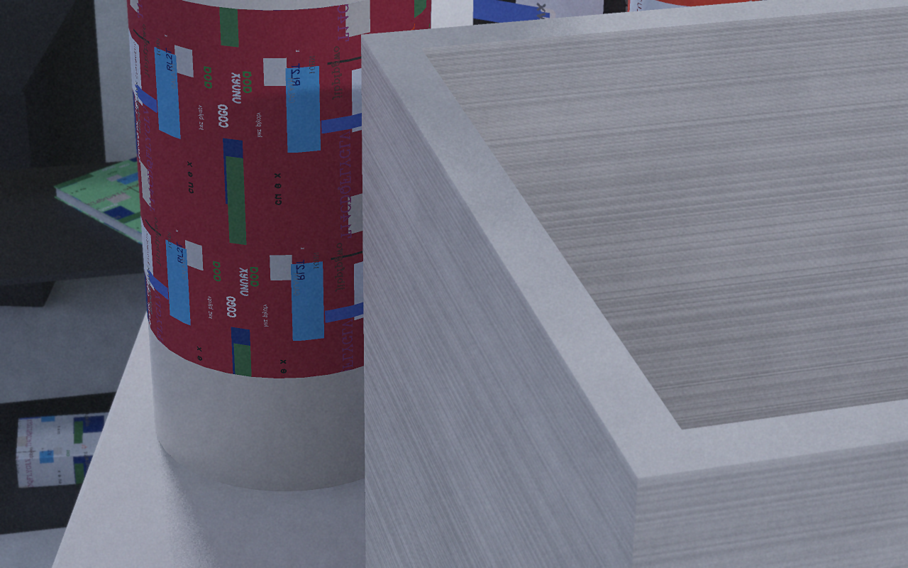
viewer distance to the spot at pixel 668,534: 34cm
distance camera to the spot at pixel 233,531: 61cm
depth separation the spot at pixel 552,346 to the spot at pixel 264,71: 20cm
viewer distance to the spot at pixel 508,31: 50cm
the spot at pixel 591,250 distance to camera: 53cm
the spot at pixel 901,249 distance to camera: 56cm
